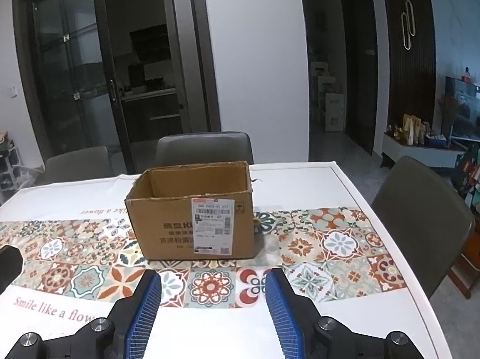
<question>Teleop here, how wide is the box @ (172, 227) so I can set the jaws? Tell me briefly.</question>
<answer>22.9 cm wide.</answer>
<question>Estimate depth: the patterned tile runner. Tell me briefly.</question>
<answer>Around 48.7 cm.</answer>
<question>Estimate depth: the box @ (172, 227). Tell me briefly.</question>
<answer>Around 47.3 cm.</answer>
